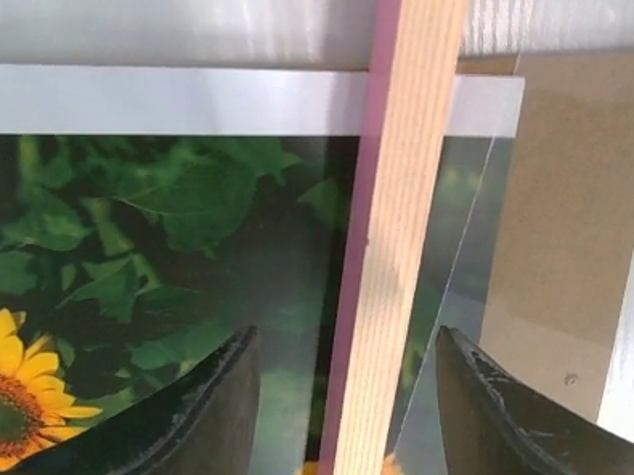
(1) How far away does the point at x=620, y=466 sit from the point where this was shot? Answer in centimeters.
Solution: 6.7cm
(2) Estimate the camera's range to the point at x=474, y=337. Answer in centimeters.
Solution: 19.3cm
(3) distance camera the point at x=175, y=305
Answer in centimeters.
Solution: 17.2cm
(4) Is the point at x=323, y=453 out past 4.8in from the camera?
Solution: yes
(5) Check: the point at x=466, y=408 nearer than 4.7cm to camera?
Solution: no
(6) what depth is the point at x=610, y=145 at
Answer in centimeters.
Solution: 17.6cm
